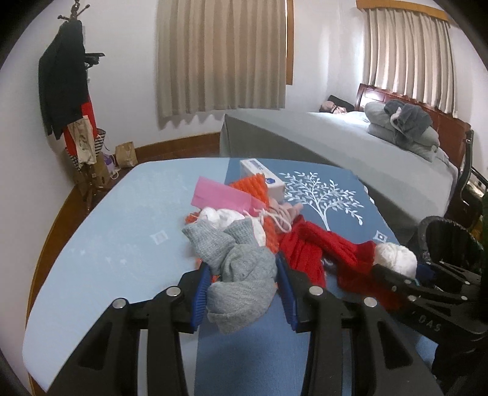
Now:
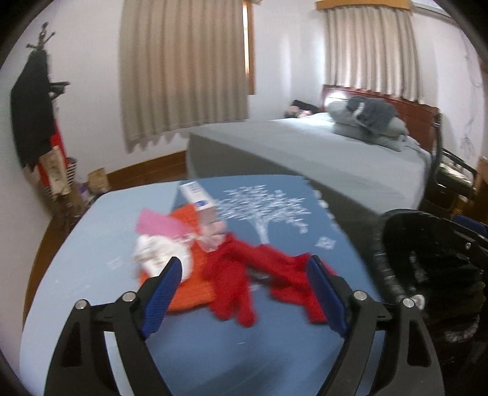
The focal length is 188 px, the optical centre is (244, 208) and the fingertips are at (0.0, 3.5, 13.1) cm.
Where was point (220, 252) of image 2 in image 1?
[295, 233]
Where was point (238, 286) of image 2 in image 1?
[315, 270]
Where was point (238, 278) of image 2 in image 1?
[316, 262]
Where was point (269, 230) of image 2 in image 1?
[327, 218]
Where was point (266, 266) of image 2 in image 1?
[338, 253]
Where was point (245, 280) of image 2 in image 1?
[321, 265]
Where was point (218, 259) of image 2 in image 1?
[294, 241]
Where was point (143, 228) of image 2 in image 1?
[203, 199]
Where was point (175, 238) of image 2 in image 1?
[245, 212]
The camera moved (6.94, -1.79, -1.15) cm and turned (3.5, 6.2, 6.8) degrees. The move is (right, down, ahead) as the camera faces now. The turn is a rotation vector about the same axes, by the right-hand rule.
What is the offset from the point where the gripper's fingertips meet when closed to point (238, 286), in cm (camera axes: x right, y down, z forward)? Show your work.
Match in image 1: (315, 270)
Lens distortion: too large to triangulate
Depth ≈ 19.5 cm
Right of the camera ≈ -0.7 cm
Down from the camera ≈ 8.6 cm
From the fingertips = (right, down, depth) - fingertips = (-0.7, 8.6, 19.5) - (0.0, 3.5, 13.1) = (-0.7, 5.1, 6.4) cm
Between the fingers? no
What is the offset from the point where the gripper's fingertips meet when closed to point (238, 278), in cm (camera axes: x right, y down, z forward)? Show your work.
Match in image 1: (316, 262)
Lens distortion: too large to triangulate
Depth ≈ 20.0 cm
Right of the camera ≈ -0.6 cm
Down from the camera ≈ 7.9 cm
From the fingertips = (right, down, depth) - fingertips = (-0.6, 7.9, 20.0) - (0.0, 3.5, 13.1) = (-0.6, 4.4, 6.9) cm
Between the fingers? no
